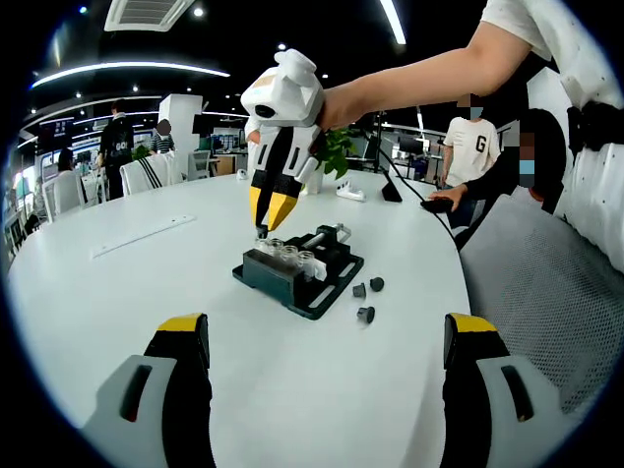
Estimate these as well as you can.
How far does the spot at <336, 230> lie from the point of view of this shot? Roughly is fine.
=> 12 inches
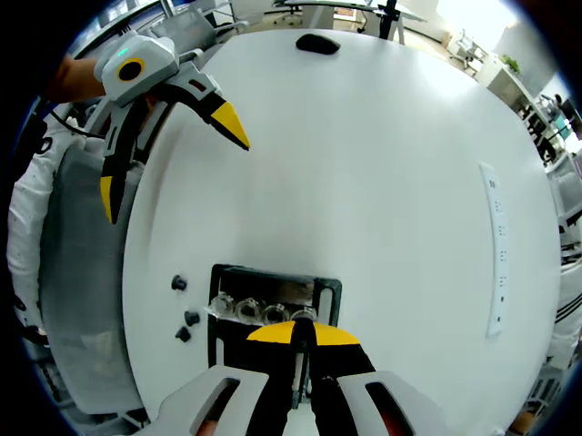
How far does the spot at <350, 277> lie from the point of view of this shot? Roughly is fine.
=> 7 inches
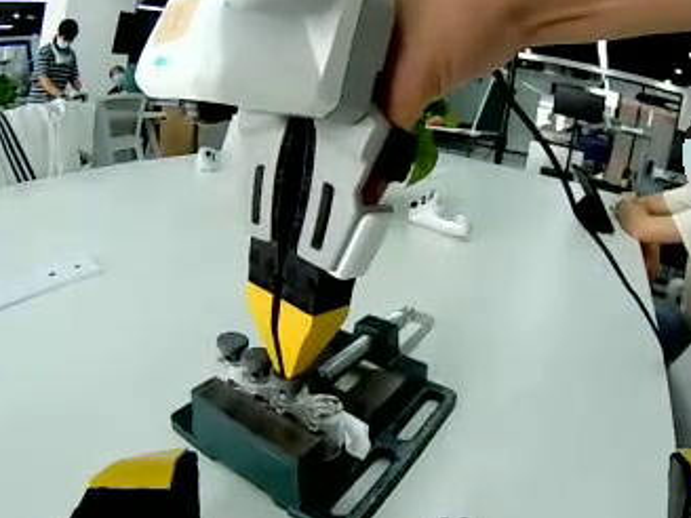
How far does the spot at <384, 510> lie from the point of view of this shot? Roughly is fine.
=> 7 inches
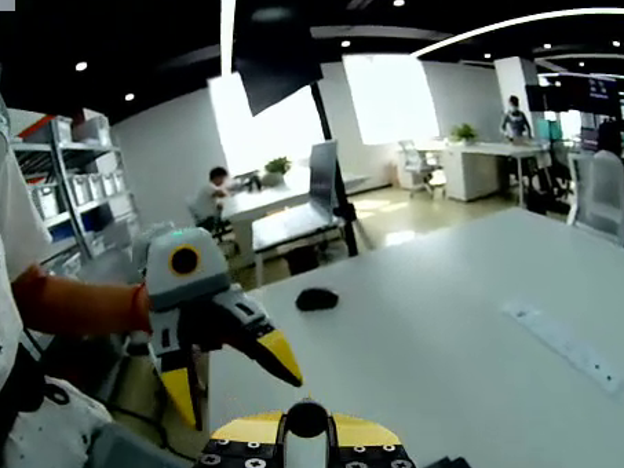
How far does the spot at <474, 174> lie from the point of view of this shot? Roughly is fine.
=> 138 inches
